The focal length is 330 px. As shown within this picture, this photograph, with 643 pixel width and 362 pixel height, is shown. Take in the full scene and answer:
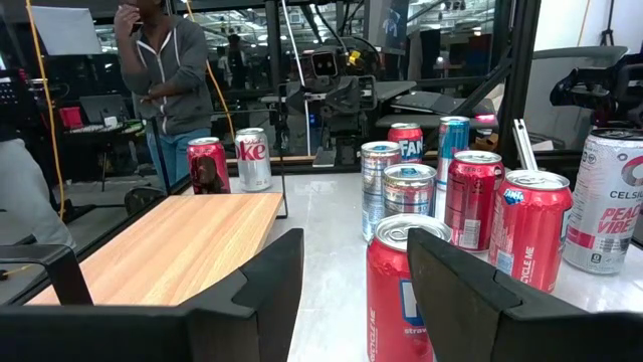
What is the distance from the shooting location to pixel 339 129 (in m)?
0.724

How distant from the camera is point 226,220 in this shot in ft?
1.442

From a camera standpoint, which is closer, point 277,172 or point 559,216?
point 559,216

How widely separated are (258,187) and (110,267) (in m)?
0.342

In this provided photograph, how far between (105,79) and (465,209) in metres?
3.701

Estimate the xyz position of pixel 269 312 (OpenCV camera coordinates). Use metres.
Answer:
(-0.011, 0.026, 0.066)

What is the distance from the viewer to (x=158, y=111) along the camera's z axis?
1.673 m

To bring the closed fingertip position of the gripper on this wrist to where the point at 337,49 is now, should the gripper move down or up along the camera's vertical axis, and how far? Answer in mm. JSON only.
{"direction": "up", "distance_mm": 250}

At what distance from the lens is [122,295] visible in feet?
0.988

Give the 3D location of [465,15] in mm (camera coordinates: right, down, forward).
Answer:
(1378, -1651, 3148)

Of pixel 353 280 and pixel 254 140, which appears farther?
pixel 254 140

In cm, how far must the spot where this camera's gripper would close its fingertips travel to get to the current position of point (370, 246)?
10.6

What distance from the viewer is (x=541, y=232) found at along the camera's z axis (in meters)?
0.297

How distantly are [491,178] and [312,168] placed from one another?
1.457 ft

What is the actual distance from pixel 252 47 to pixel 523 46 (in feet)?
9.781

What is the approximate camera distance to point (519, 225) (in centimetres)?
30.3

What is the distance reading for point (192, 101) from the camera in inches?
67.86

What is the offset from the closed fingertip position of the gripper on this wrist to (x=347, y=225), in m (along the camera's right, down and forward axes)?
(0.025, 0.045, 0.398)

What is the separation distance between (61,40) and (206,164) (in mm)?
3448

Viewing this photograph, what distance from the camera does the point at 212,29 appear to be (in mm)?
3122

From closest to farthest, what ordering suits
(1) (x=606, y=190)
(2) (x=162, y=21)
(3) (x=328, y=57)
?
1. (1) (x=606, y=190)
2. (3) (x=328, y=57)
3. (2) (x=162, y=21)

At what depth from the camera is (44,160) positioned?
2170 mm

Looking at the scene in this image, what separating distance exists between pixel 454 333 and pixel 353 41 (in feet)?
2.074

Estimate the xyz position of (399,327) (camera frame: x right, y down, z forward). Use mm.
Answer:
(46, 87, 198)

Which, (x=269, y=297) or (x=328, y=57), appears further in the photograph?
(x=328, y=57)

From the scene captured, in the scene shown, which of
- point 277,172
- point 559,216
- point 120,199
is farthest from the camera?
point 120,199

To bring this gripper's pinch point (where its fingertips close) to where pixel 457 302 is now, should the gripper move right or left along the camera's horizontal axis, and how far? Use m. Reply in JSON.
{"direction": "right", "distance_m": 0.020}
